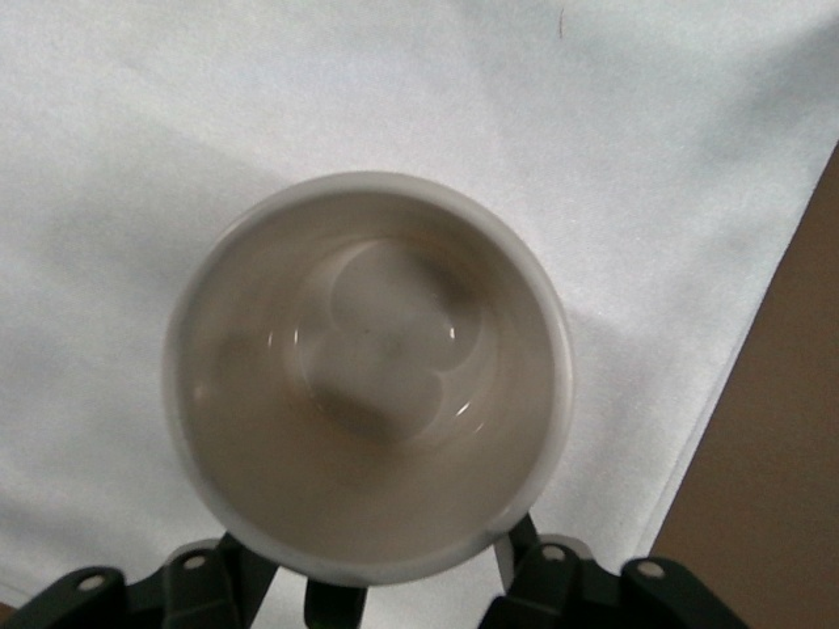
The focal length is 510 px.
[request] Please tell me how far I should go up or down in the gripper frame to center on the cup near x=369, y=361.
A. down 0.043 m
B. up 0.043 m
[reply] B
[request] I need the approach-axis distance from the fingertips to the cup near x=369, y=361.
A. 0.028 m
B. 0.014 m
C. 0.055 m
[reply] B
